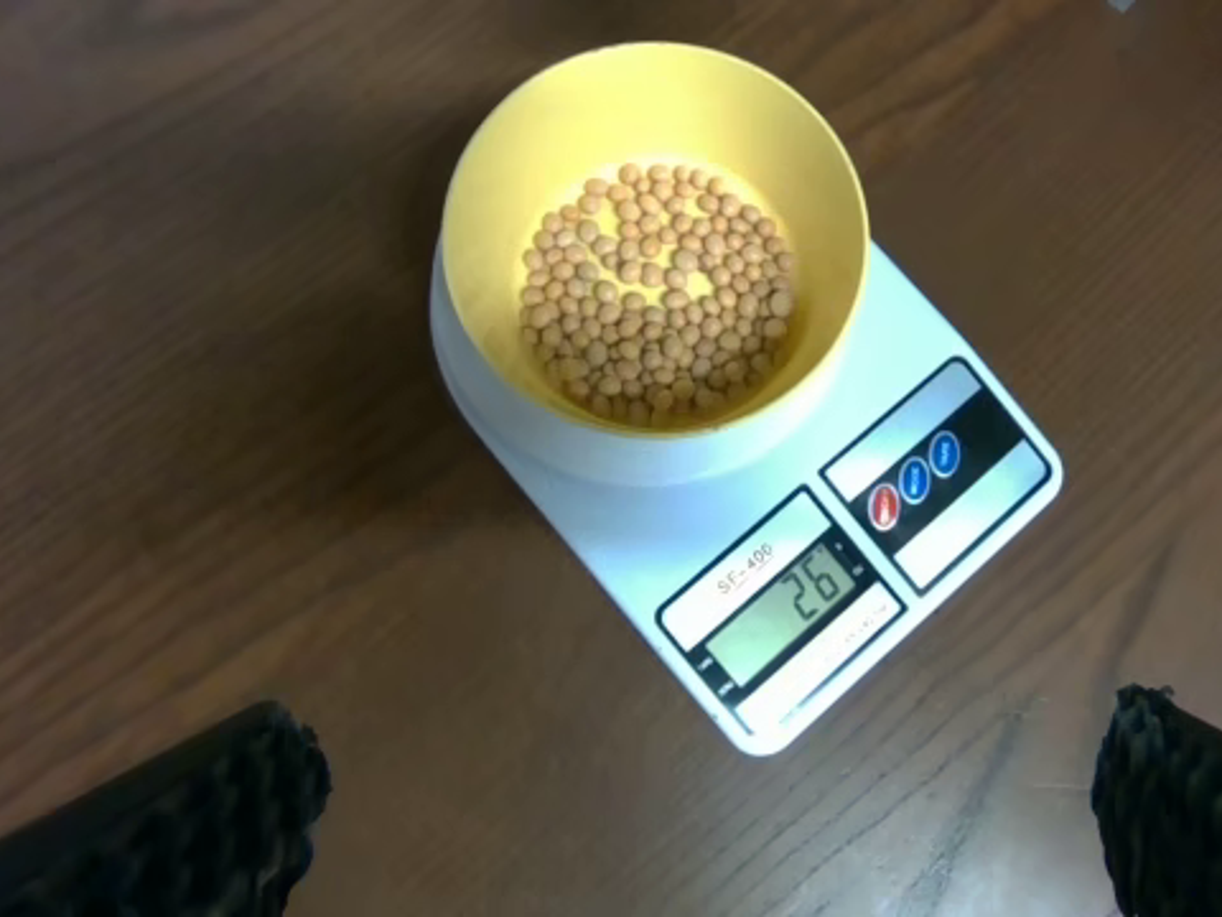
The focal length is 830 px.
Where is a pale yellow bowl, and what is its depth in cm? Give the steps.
Location: (637, 103)
Opposite edges: (444, 239), (866, 239)
Size in the image = 866 - 444 = 422 px
True size ≈ 11.8 cm
Distance = focal length · true size / size in the image = 830 · 11.8 / 422 = 23.2 cm
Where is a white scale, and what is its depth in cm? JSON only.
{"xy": [772, 564], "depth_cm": 27.6}
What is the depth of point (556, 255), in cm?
26.6
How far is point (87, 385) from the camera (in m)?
0.296
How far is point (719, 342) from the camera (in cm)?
26.3
